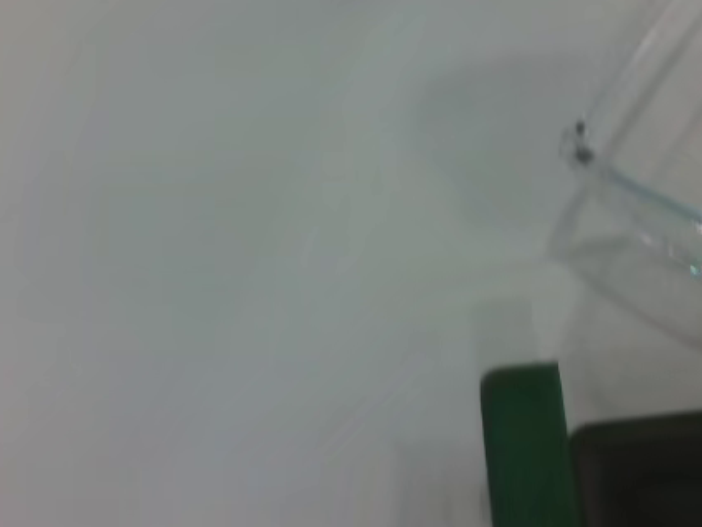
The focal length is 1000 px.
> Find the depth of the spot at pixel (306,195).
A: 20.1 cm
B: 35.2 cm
B
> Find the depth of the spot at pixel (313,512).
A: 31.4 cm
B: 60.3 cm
A
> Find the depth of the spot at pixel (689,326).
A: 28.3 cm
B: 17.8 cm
A
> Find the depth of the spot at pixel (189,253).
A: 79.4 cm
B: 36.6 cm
B
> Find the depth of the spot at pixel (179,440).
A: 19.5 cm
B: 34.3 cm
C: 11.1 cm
B
